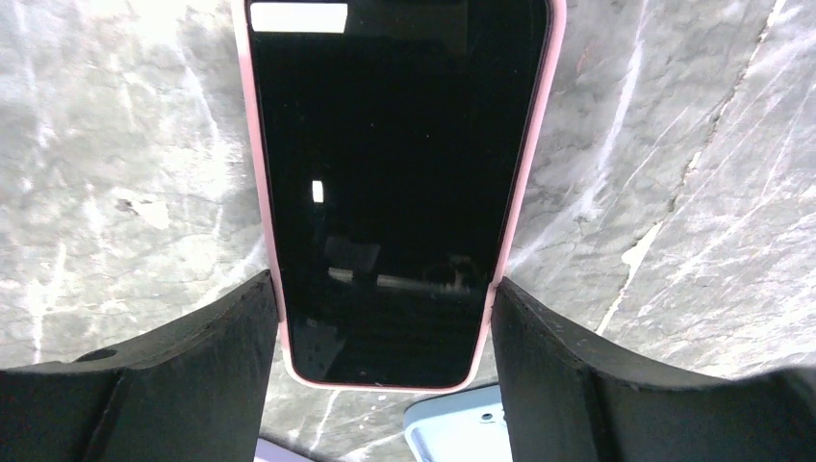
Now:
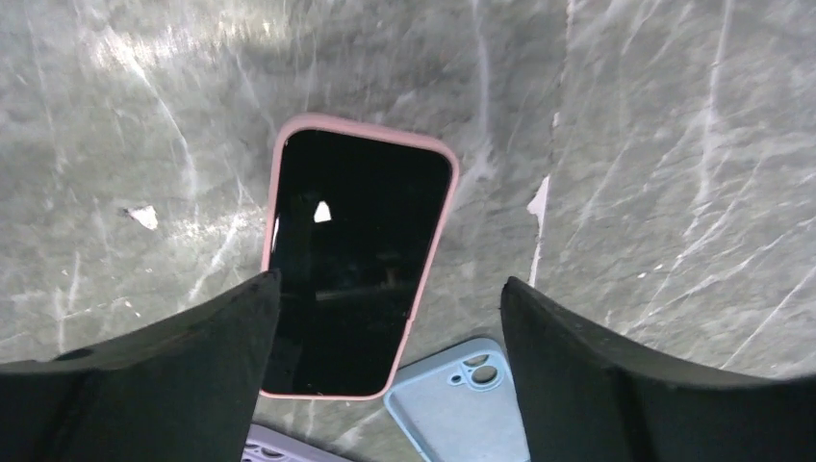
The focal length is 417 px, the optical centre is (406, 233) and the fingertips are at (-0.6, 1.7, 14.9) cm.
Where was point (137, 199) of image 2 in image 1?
[144, 192]
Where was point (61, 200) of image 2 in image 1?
[43, 181]
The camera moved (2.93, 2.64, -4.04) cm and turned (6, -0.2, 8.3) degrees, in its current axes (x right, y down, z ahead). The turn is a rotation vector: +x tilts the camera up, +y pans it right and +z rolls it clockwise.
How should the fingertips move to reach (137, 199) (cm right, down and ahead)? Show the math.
Match in image 1: (144, 192)
Lens distortion: small
With the camera's turn undone = (144, 192) rotated by (-6, 0.2, -8.3) degrees = (146, 274)
Shift in y = 274 − 199 = 75 px
Pixels from centre = 274 − 233 = 41 px
Depth = (focal length × move down − pixels from centre × move ahead) / shift = (417 × 2.64 − 41 × (-4.04)) / 75 = (1100.88 − (-165.64)) / 75 = 1266.52 / 75 = 16.9 cm
Right of the camera ≈ -11.1 cm
Down from the camera ≈ -1.4 cm
Offset = (right, down, depth) − fingertips = (-11.1, -1.4, 16.9) − (-0.6, 1.7, 14.9) = (-10.5, -3.1, 2.0) cm
Between the fingers? no
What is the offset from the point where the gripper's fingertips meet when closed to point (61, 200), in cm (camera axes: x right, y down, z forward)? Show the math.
Match in image 1: (43, 181)
Lens distortion: small
With the camera's turn undone = (43, 181) rotated by (-6, 0.2, -8.3) degrees = (45, 277)
Shift in y = 277 − 200 = 77 px
Pixels from centre = 277 − 233 = 44 px
Depth = (focal length × move down − pixels from centre × move ahead) / shift = (417 × 2.64 − 44 × (-4.04)) / 77 = (1100.88 − (-177.76)) / 77 = 1278.64 / 77 = 16.6 cm
Right of the camera ≈ -14.0 cm
Down from the camera ≈ -1.3 cm
Offset = (right, down, depth) − fingertips = (-14.0, -1.3, 16.6) − (-0.6, 1.7, 14.9) = (-13.4, -3.0, 1.7) cm
Between the fingers? no
